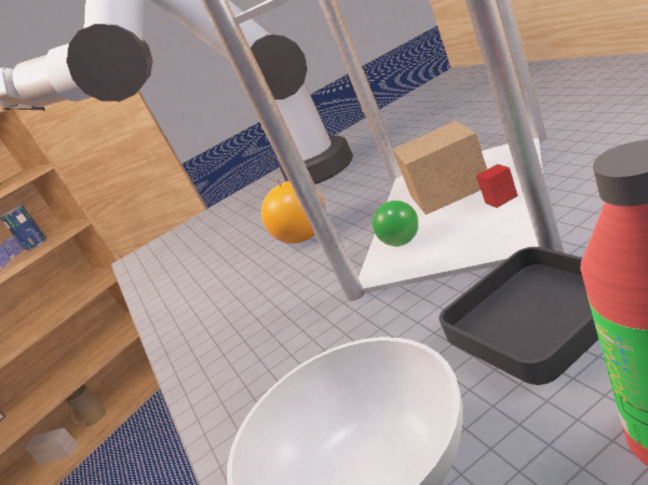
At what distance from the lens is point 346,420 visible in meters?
0.379

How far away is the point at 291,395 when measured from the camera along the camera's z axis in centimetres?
38.2

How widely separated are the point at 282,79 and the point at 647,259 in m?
0.649

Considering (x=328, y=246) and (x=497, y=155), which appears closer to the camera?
(x=328, y=246)

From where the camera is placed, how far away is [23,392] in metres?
1.765

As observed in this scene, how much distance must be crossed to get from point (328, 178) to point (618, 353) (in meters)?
0.634

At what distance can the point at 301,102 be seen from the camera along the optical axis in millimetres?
826

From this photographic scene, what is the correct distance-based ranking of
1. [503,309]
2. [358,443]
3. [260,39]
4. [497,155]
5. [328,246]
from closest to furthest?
[358,443], [503,309], [328,246], [497,155], [260,39]

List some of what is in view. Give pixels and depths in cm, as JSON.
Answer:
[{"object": "ball", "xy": [395, 223], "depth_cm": 53.5}, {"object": "block", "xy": [497, 186], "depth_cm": 53.9}, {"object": "bowl", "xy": [347, 444], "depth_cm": 36.6}]

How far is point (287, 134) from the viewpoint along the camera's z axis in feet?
1.506

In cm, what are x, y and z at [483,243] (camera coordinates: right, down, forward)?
(14.2, 0.1, 50.2)

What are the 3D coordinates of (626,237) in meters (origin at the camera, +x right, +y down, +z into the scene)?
(0.119, -0.002, 0.219)

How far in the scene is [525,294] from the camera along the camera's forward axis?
16.57 inches

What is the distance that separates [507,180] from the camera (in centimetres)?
54.1

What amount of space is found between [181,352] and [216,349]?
4.7 cm

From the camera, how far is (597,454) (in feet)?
0.951

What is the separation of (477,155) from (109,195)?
131.9 centimetres
